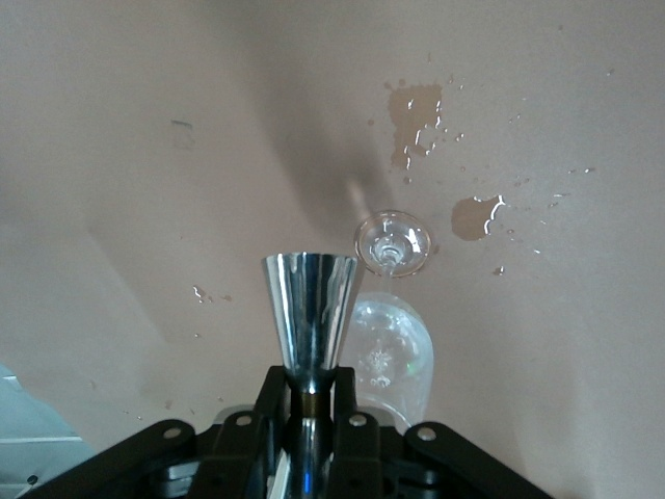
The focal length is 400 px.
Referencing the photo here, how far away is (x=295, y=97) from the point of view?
31.8cm

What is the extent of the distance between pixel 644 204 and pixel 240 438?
0.34m

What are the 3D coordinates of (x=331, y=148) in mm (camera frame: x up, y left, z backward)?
(88, 3, -334)

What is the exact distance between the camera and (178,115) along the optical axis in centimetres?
34.9

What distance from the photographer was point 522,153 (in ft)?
1.00

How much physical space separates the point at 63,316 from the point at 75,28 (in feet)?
1.21

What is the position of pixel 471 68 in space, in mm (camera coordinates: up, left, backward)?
(131, -95, -282)

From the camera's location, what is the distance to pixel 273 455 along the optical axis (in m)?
0.13

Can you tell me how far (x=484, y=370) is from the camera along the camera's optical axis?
0.42 metres

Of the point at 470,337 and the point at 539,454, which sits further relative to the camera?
the point at 539,454

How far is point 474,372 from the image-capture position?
0.43 metres

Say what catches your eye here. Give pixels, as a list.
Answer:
- glass [392, 348]

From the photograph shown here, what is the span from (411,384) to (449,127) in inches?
7.48

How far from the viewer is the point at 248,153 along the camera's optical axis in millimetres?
353

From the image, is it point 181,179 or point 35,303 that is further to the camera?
point 35,303

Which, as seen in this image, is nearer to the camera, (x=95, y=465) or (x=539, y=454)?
(x=95, y=465)

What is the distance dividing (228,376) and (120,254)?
0.667 feet

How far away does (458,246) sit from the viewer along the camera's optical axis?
35.6 centimetres
